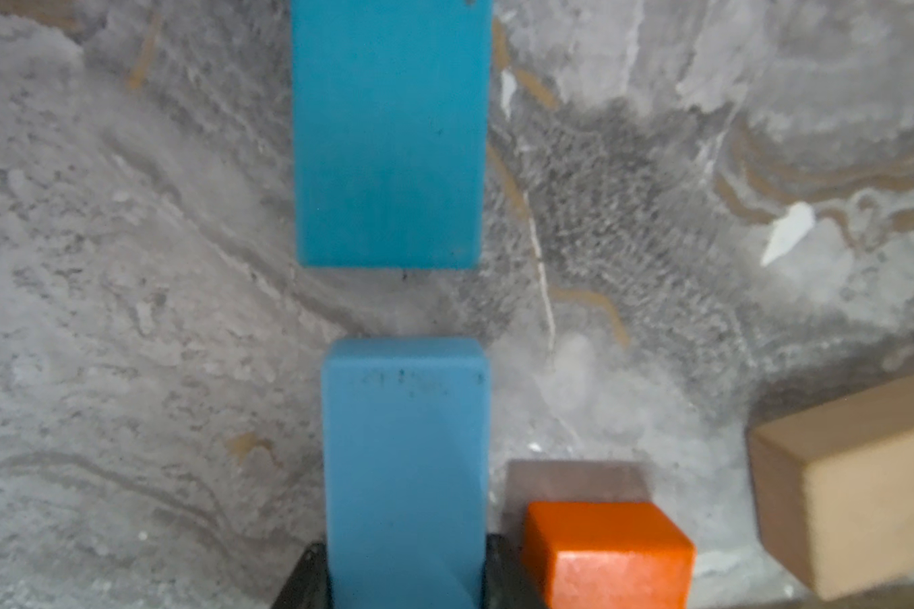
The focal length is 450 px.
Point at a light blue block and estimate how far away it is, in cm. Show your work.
Position in the image: (414, 580)
Opposite edges: (327, 516), (485, 516)
Apparent size = 485 - 327 = 158 px
Physical size ≈ 2.7 cm
Depth = focal length × physical size / apparent size = 450 × 2.7 / 158 = 7.7 cm
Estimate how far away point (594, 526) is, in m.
0.088
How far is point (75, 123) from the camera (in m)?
0.076
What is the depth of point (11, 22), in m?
0.073
